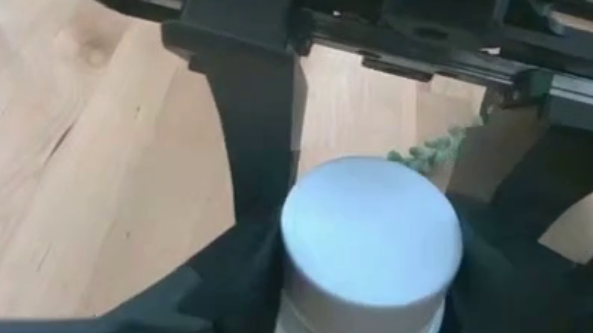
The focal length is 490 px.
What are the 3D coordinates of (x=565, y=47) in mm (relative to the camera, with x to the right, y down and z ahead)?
(61, -27, 107)

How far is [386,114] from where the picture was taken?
1.230 ft

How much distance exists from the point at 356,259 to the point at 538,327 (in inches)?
1.37

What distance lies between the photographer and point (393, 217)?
10.0 cm

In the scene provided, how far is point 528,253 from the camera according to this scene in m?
0.079

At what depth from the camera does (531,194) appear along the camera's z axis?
11.0 cm

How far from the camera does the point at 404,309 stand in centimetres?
8.9

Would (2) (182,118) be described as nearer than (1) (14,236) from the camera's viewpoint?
No

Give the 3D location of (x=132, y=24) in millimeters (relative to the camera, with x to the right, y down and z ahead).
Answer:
(-129, -112, 383)

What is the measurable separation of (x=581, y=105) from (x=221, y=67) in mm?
78

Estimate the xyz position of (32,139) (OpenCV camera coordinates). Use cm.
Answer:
(-16.7, -1.7, 31.1)

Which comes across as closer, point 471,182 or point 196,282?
point 196,282

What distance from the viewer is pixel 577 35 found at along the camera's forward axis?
109 mm

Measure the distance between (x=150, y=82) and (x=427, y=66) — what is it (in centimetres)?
26.9

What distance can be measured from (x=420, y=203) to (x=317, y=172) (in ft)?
0.076

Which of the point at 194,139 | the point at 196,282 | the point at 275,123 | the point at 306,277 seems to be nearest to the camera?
the point at 196,282

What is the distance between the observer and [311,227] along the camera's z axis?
0.097m

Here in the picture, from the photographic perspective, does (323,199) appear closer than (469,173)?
Yes

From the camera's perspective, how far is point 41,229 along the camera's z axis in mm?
280

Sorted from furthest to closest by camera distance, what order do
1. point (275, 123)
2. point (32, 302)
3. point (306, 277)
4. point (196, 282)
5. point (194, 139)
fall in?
point (194, 139) > point (32, 302) > point (275, 123) > point (306, 277) > point (196, 282)

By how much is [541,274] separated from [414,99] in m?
0.331

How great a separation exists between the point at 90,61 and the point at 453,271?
331mm

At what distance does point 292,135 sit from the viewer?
0.372 feet
